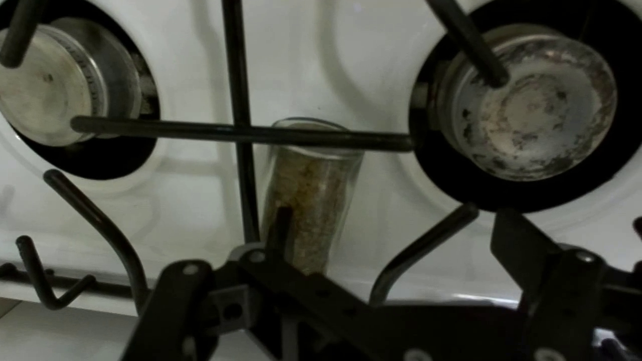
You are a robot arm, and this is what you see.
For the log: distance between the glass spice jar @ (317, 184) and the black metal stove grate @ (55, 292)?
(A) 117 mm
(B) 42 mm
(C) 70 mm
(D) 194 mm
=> D
